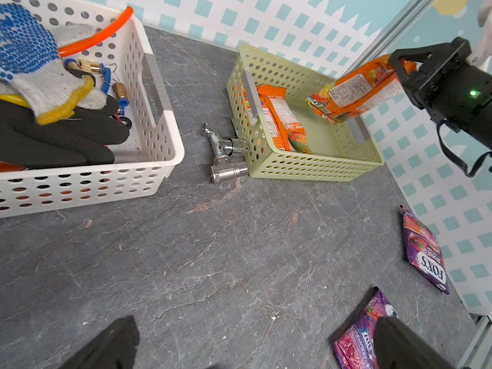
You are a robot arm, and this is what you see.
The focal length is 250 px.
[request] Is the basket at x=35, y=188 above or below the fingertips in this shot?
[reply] above
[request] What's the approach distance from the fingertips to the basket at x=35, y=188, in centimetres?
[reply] 12.3 centimetres
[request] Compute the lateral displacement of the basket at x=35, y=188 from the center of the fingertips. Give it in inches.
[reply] 7.0 inches left
